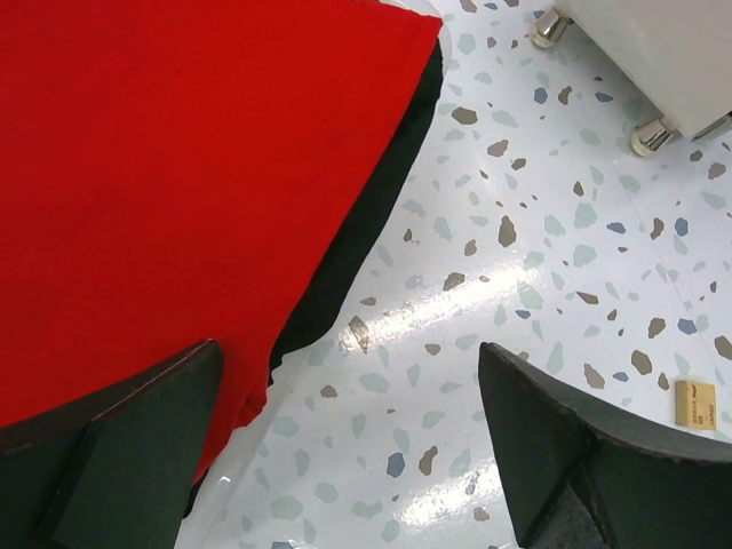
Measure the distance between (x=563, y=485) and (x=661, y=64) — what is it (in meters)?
0.317

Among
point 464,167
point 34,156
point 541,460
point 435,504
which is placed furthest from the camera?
point 464,167

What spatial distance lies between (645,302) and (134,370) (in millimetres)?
348

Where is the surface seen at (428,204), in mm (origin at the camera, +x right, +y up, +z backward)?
(42, 57, -341)

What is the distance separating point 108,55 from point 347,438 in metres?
0.250

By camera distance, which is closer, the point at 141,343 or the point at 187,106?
the point at 141,343

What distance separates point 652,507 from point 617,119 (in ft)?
1.297

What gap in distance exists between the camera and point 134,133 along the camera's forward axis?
0.585ft

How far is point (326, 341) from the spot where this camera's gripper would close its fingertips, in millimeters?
166

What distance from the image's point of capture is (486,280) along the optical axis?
1.090ft

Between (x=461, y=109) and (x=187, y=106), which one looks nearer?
(x=187, y=106)

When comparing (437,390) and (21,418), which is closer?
(21,418)

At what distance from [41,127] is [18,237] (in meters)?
0.048

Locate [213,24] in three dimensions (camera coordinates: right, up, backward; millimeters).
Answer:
(-76, 120, -209)

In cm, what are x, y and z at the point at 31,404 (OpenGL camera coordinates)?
(-10.7, -4.0, -13.8)

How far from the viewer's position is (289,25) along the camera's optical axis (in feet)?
0.709

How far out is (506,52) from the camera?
38.0 centimetres

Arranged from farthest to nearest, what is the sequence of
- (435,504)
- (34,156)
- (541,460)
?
(435,504) > (34,156) > (541,460)

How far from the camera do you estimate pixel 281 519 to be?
0.929ft

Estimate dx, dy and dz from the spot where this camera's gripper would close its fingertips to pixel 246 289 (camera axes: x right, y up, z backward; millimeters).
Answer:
(-38, 20, -15)

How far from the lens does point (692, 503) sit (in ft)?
0.172

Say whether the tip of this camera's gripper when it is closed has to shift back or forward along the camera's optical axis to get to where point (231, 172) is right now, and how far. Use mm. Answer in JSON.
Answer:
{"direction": "forward", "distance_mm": 31}

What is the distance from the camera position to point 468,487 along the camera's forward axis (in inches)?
11.74

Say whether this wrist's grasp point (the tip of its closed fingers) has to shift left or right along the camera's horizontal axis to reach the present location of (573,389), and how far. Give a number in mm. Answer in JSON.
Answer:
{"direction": "right", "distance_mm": 54}

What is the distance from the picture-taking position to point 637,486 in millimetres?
62

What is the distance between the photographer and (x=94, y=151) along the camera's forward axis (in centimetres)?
17.1

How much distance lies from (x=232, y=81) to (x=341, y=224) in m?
0.081
